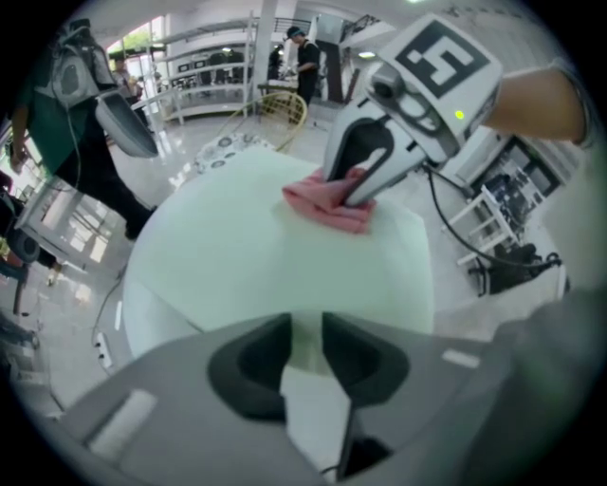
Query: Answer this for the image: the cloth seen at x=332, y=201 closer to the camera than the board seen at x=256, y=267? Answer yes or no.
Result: No.
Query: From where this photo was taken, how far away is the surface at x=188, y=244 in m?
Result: Around 0.119 m.
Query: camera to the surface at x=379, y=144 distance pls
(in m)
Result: Around 0.130 m.
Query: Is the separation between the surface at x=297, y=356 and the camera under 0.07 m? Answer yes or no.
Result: No.
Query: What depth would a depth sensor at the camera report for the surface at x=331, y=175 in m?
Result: Around 0.151 m.
